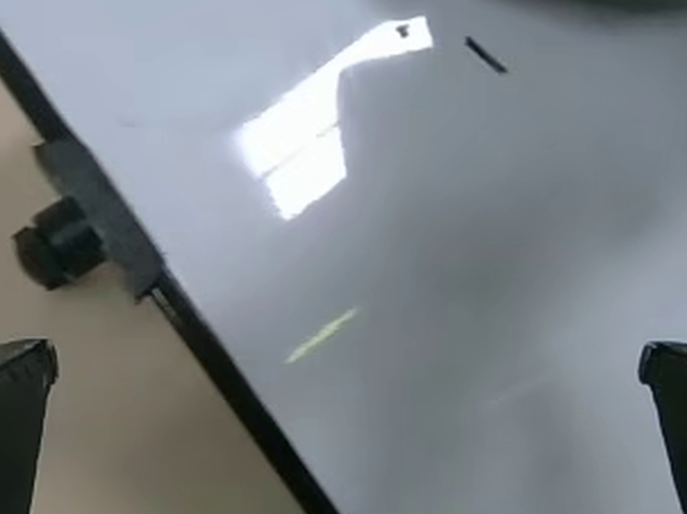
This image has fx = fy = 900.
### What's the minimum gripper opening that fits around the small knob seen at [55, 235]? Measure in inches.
Maybe 0.5 inches.

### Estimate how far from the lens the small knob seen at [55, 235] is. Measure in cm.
It's about 14.6 centimeters away.

